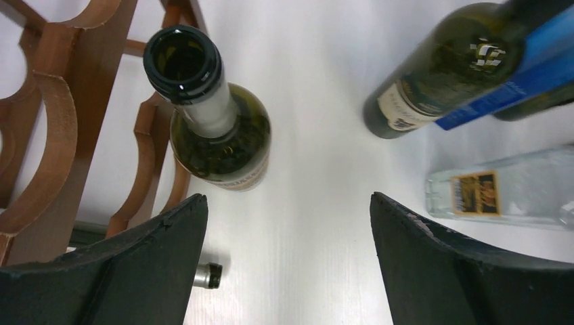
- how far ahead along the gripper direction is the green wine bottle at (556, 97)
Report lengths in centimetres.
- 19.8 cm
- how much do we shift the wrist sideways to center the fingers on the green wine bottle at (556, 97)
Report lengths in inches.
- 12.6 in to the right
